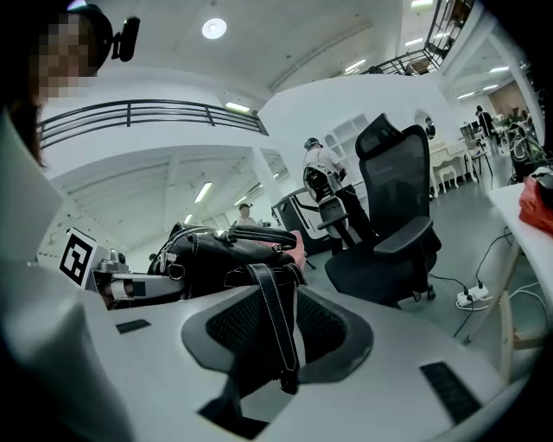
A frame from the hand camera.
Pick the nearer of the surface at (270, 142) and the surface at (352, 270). The surface at (352, 270).
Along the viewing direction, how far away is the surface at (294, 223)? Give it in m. 2.04 meters.
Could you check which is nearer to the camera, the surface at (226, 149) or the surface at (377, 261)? The surface at (377, 261).
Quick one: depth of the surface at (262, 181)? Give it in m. 2.61 meters.
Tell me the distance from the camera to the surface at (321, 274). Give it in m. 1.47 meters.
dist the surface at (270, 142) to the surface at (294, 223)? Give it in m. 2.29 meters.
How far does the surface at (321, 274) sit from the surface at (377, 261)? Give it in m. 1.00 meters.
